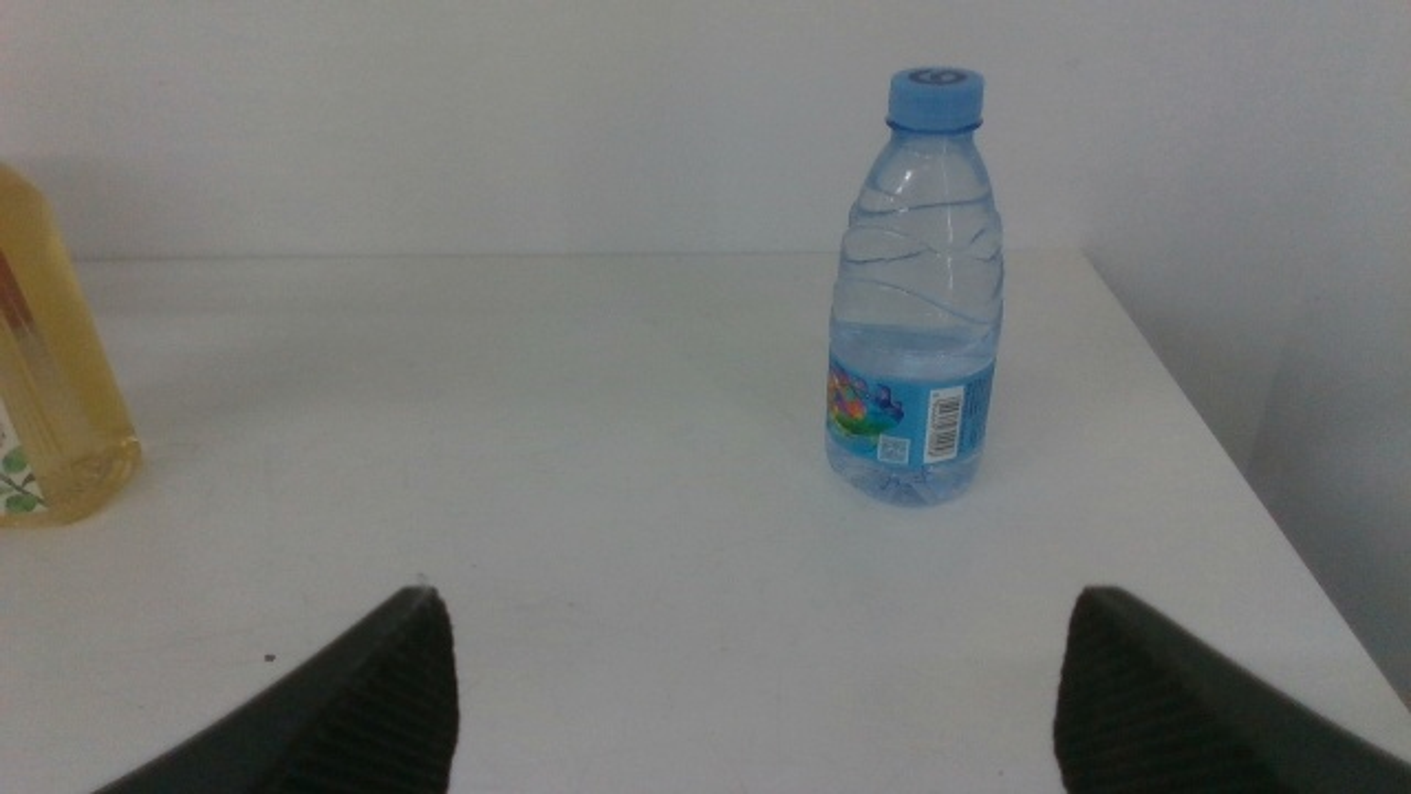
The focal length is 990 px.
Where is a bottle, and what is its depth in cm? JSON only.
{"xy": [918, 287], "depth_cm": 35.4}
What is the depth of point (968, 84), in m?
0.32
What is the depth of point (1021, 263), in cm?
62.1
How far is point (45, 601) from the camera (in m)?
0.37
